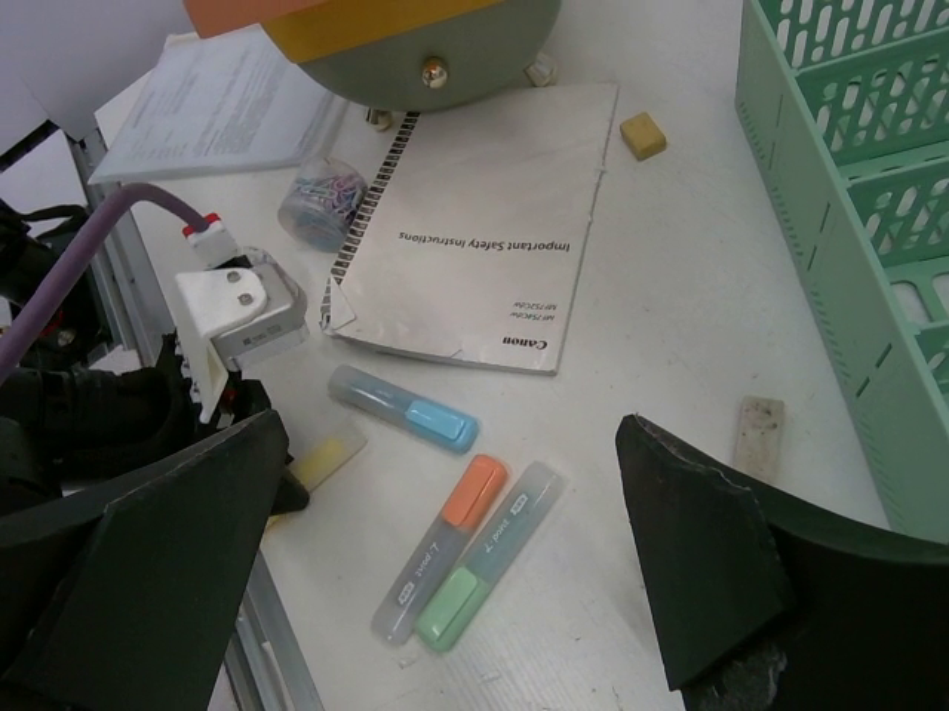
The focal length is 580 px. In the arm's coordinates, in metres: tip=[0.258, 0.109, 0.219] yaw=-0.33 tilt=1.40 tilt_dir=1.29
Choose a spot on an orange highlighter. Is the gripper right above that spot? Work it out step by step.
Orange highlighter: at (482, 482)
Spot straight below the gripper: (570, 565)
Error right in the image ≈ -0.047 m
Error up in the image ≈ 0.047 m
Image right, in the arm's axes = (cos(yaw), sin(yaw)) = (cos(-0.33), sin(-0.33)) = (0.946, -0.324)
Image up, in the arm's axes = (-sin(yaw), cos(yaw)) = (0.324, 0.946)
Move = error right · image right + error up · image up = -0.047 · (0.946, -0.324) + 0.047 · (0.324, 0.946) = (-0.029, 0.060) m
Target = tip + move = (0.258, 0.109) + (-0.029, 0.060) = (0.229, 0.169) m
Length of the move = √((-0.029)² + 0.060²) = 0.067 m
Lined up (within 0.02 m)? 0.067 ≥ 0.02, so no
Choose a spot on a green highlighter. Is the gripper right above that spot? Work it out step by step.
Green highlighter: at (463, 593)
Spot straight below the gripper: (570, 565)
Error right in the image ≈ -0.059 m
Error up in the image ≈ -0.014 m
Image right, in the arm's axes = (cos(yaw), sin(yaw)) = (cos(-0.33), sin(-0.33)) = (0.946, -0.324)
Image up, in the arm's axes = (-sin(yaw), cos(yaw)) = (0.324, 0.946)
Move = error right · image right + error up · image up = -0.059 · (0.946, -0.324) + (-0.014) · (0.324, 0.946) = (-0.060, 0.006) m
Target = tip + move = (0.258, 0.109) + (-0.060, 0.006) = (0.198, 0.115) m
Length of the move = √((-0.060)² + 0.006²) = 0.060 m
Lined up (within 0.02 m)? 0.060 ≥ 0.02, so no
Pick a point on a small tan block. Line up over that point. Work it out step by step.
Small tan block: at (641, 132)
Spot straight below the gripper: (570, 565)
Error right in the image ≈ 0.078 m
Error up in the image ≈ 0.294 m
Image right, in the arm's axes = (cos(yaw), sin(yaw)) = (cos(-0.33), sin(-0.33)) = (0.946, -0.324)
Image up, in the arm's axes = (-sin(yaw), cos(yaw)) = (0.324, 0.946)
Move = error right · image right + error up · image up = 0.078 · (0.946, -0.324) + 0.294 · (0.324, 0.946) = (0.169, 0.253) m
Target = tip + move = (0.258, 0.109) + (0.169, 0.253) = (0.427, 0.362) m
Length of the move = √(0.169² + 0.253²) = 0.304 m
Already lined up (within 0.02 m)? 0.304 ≥ 0.02, so no
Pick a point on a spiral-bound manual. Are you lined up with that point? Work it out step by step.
Spiral-bound manual: at (455, 270)
Spot straight below the gripper: (570, 565)
Error right in the image ≈ -0.066 m
Error up in the image ≈ 0.208 m
Image right, in the arm's axes = (cos(yaw), sin(yaw)) = (cos(-0.33), sin(-0.33)) = (0.946, -0.324)
Image up, in the arm's axes = (-sin(yaw), cos(yaw)) = (0.324, 0.946)
Move = error right · image right + error up · image up = -0.066 · (0.946, -0.324) + 0.208 · (0.324, 0.946) = (0.005, 0.218) m
Target = tip + move = (0.258, 0.109) + (0.005, 0.218) = (0.263, 0.327) m
Length of the move = √(0.005² + 0.218²) = 0.218 m
Lined up (within 0.02 m)? 0.218 ≥ 0.02, so no
